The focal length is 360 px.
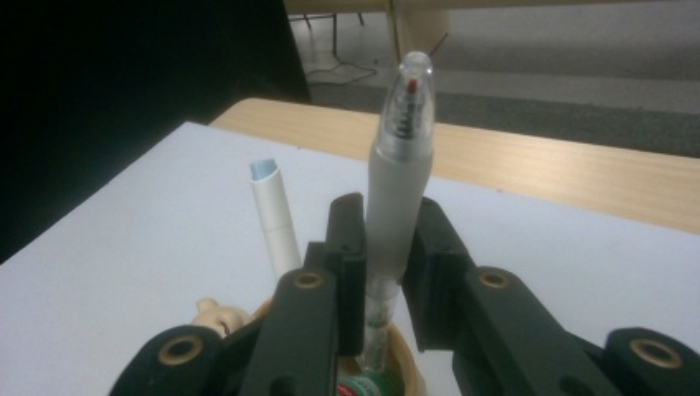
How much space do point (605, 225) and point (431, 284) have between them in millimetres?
217

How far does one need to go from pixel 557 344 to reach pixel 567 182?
0.922 feet

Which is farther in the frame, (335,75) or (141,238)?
(335,75)

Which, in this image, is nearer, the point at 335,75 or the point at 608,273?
the point at 608,273

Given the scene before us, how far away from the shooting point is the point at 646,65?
4.626ft

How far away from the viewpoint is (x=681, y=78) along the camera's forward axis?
131.0cm

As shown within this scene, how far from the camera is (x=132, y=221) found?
347 mm

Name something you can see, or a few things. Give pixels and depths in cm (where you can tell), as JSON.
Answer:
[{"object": "white pen", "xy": [274, 216], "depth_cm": 14.2}, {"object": "frosted clear pen", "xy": [398, 193]}, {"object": "tan holder", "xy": [405, 363]}]

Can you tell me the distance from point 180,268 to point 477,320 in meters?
0.279

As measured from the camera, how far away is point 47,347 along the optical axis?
10.33 inches

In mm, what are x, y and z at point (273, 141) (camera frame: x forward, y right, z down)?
(429, -90, -70)

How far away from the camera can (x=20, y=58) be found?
740 mm

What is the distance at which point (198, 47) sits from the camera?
1070 mm

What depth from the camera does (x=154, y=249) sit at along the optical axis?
311 mm

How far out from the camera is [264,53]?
124.4 centimetres

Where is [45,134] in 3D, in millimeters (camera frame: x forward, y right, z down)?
(789, -674, -145)

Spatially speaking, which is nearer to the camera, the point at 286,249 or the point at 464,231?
the point at 286,249

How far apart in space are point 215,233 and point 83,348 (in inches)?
4.77
